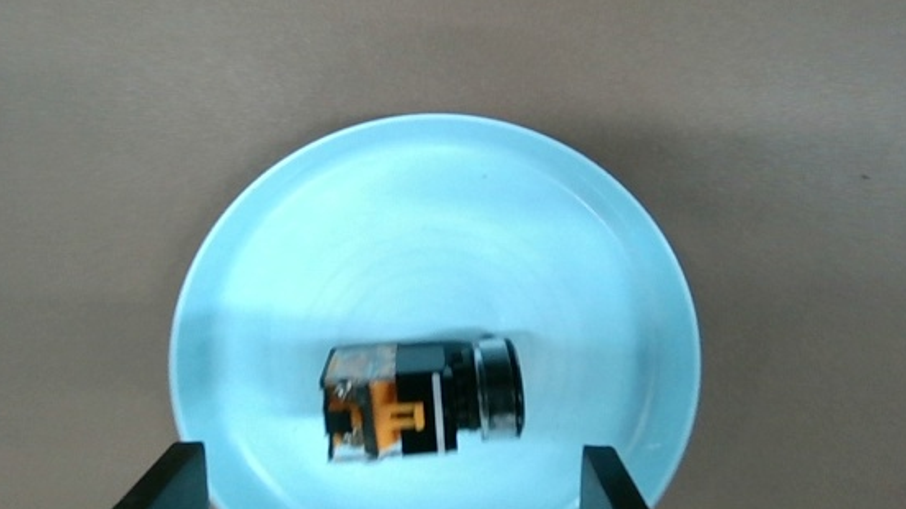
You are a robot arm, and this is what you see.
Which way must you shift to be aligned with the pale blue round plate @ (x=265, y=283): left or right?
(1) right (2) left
(2)
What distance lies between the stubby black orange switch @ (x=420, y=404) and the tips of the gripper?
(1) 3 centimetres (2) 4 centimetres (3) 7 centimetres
(2)
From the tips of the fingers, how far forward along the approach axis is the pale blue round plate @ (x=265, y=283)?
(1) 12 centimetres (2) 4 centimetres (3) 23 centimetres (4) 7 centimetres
(4)
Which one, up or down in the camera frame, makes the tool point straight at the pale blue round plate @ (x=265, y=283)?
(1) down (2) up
(2)
